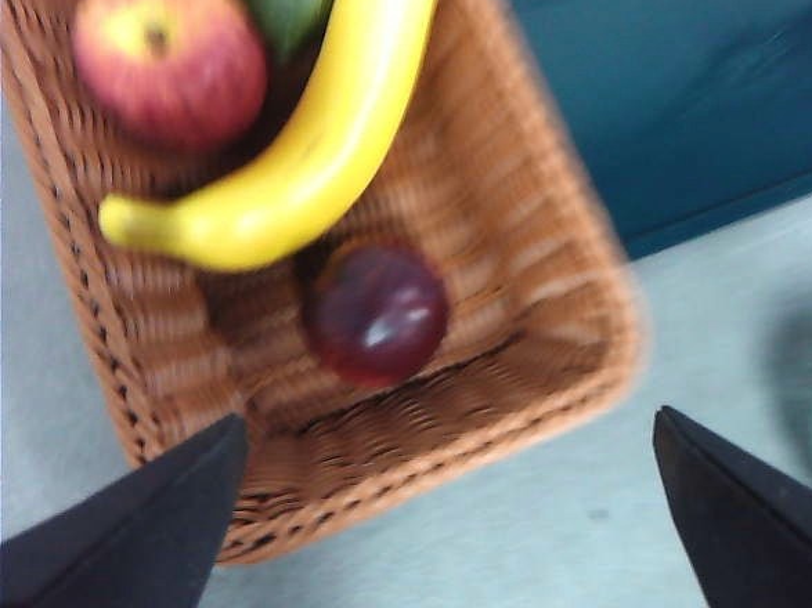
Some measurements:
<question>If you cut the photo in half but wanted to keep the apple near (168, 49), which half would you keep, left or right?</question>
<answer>left</answer>
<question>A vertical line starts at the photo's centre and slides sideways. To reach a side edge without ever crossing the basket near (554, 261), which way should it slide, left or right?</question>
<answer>left</answer>
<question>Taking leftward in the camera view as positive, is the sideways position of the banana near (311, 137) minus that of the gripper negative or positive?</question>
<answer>positive</answer>
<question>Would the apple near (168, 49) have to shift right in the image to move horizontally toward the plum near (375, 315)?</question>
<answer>yes</answer>
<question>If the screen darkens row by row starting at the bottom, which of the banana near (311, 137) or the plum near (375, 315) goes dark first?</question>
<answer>the plum</answer>
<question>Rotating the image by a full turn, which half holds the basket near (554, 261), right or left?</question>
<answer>right</answer>
